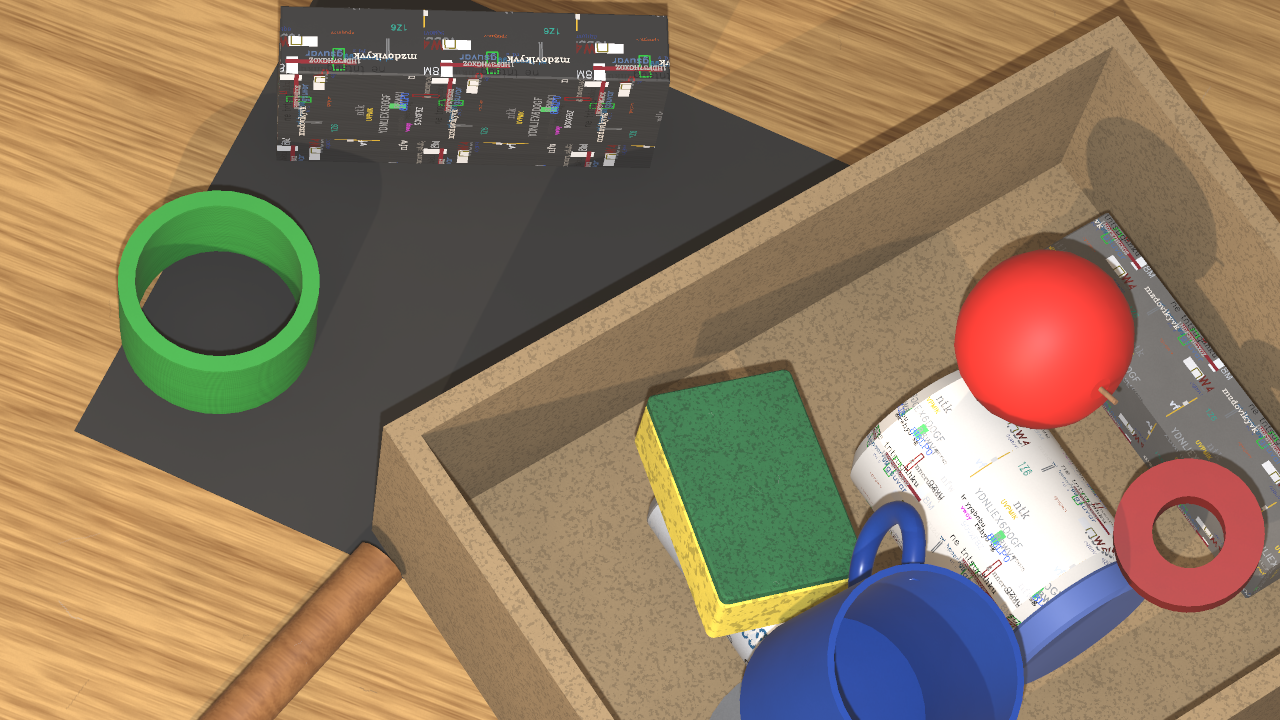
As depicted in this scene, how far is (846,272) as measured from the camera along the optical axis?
70.83 inches

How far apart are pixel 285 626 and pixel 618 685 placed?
6.01 inches

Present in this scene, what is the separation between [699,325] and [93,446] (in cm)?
28.3

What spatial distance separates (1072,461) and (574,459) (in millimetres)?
235

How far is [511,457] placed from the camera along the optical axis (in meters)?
1.73

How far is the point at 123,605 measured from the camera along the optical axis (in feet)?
5.63

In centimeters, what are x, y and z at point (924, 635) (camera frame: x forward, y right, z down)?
(163.6, 12.2, 11.8)

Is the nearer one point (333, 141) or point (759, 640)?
point (759, 640)

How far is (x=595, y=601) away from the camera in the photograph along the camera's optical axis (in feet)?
5.70

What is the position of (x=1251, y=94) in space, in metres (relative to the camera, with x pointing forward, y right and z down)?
(1.887, 0.303, -0.132)

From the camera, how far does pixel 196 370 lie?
1.72m

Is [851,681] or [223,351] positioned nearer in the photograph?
[851,681]

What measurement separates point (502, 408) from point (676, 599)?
13.8cm

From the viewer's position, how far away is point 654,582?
1.74m

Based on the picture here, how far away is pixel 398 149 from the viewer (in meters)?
1.81

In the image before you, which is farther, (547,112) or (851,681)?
(547,112)

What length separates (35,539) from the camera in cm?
172.3
